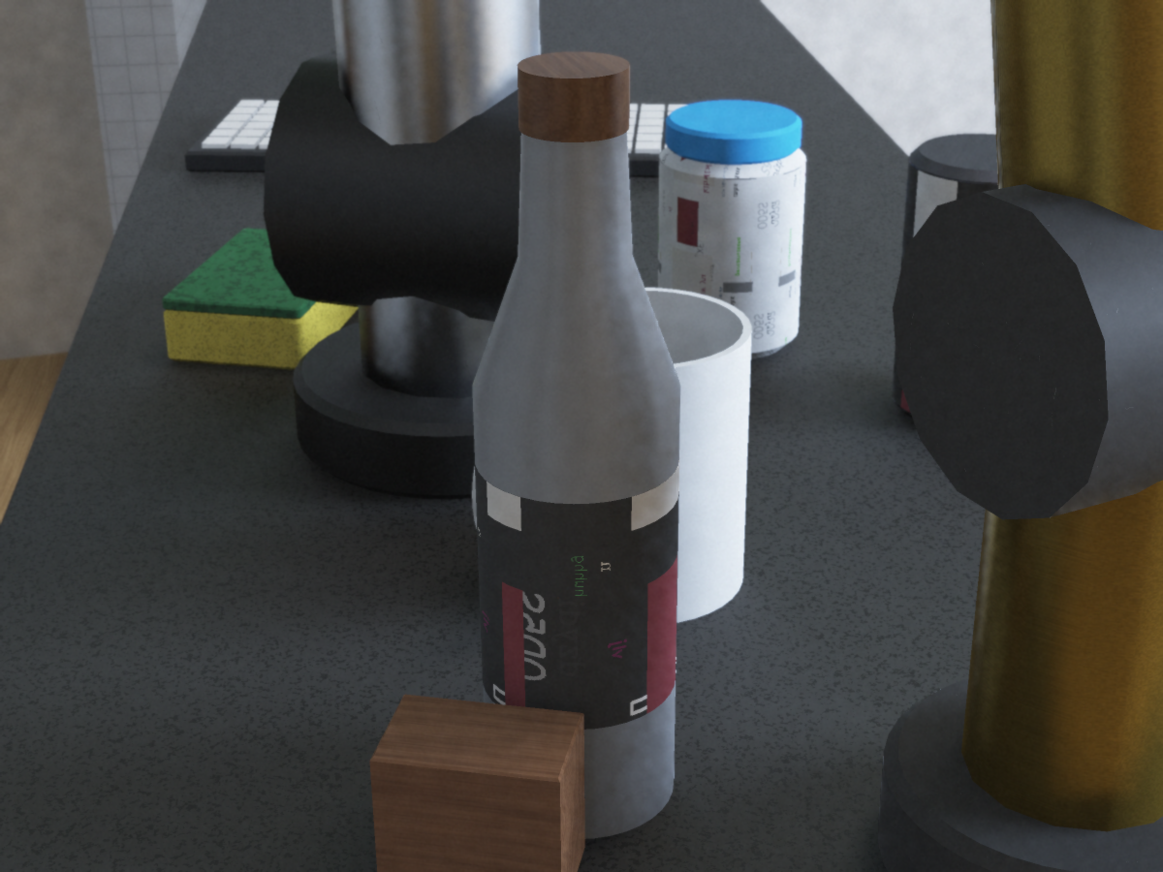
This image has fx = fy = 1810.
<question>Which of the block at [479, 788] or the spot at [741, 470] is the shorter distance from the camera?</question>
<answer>The block at [479, 788].</answer>
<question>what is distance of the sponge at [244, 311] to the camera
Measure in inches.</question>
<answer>34.5 inches.</answer>
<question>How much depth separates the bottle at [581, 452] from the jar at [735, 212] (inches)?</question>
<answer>14.1 inches.</answer>
